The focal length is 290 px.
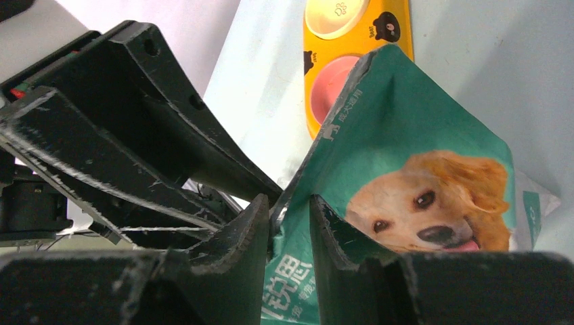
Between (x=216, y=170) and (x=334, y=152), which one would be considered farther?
(x=216, y=170)

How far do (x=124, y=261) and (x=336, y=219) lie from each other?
3.09 inches

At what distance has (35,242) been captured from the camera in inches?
16.26

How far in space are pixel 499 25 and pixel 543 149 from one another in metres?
0.178

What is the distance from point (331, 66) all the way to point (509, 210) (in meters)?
0.390

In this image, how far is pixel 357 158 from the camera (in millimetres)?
162

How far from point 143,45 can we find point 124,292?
0.434 ft

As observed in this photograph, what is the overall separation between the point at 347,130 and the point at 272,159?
49.6 centimetres

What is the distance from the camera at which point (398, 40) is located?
1.508 feet

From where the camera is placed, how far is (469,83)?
41.1cm

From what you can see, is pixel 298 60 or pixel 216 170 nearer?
pixel 216 170

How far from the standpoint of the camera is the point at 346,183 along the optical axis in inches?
6.59

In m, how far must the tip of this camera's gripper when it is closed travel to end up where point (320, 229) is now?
0.054

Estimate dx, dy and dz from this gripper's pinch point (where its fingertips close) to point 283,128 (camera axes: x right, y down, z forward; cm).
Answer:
(-1.3, -9.1, 47.7)

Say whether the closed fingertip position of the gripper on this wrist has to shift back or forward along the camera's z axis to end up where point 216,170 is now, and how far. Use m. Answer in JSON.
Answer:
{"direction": "forward", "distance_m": 0.020}

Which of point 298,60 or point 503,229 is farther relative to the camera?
point 298,60

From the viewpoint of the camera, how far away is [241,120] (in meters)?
0.720

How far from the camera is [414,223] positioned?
18.3 centimetres

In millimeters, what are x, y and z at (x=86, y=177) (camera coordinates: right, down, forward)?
(-82, 6, 116)

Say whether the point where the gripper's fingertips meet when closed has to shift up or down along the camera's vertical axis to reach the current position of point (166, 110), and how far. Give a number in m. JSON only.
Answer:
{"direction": "up", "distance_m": 0.044}

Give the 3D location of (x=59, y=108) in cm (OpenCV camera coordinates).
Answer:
(-8.8, -2.1, 11.0)

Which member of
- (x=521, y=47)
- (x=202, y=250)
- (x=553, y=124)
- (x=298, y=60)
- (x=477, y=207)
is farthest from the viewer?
(x=298, y=60)

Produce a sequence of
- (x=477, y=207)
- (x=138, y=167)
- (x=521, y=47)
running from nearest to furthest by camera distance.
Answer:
(x=138, y=167), (x=477, y=207), (x=521, y=47)

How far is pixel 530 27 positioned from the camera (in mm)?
372

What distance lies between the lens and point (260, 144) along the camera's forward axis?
66.6 cm

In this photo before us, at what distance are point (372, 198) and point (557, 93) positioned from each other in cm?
34.1

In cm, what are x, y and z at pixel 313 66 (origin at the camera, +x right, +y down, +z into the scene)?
(4.5, -17.8, 53.7)
